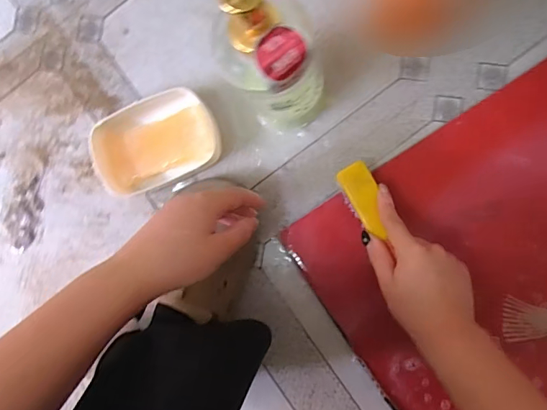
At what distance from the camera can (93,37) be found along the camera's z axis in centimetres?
48.6

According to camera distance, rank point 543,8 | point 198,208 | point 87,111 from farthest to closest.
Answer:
point 87,111 → point 543,8 → point 198,208

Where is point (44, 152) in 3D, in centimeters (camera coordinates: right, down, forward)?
(-24.9, -5.8, 49.5)

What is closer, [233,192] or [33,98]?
[233,192]

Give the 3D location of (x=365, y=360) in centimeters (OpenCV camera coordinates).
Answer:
(9.2, 15.4, 42.8)

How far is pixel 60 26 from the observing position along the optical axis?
1.622ft

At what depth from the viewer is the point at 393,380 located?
0.422 metres

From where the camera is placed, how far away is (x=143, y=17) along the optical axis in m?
0.476

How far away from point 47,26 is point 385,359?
507mm

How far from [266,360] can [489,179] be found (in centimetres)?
28.6

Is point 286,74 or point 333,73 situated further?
point 333,73

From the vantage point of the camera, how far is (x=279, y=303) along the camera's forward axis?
1.463 ft

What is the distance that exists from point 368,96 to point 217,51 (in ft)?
0.607

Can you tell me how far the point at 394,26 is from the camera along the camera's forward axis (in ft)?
1.428

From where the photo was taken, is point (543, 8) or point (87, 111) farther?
point (87, 111)

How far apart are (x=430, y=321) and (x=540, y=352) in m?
0.158

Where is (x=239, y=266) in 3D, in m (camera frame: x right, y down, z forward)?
(-0.032, 0.059, 0.426)

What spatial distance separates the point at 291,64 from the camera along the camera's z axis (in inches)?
11.19

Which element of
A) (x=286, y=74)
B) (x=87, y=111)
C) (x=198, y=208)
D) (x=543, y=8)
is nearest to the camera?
(x=286, y=74)

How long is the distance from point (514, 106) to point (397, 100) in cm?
11.4

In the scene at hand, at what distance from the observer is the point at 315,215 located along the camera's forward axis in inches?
17.07

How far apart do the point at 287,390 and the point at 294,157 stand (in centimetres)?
23.8

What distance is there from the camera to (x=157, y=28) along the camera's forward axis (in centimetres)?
47.3
